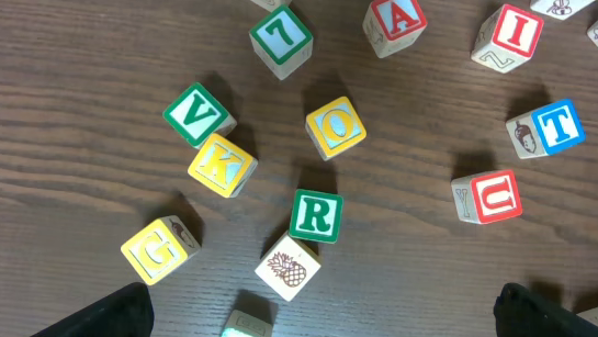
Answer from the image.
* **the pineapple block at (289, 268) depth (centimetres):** 21.8
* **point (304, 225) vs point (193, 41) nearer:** point (304, 225)
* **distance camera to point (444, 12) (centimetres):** 26.0
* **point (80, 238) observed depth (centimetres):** 24.9
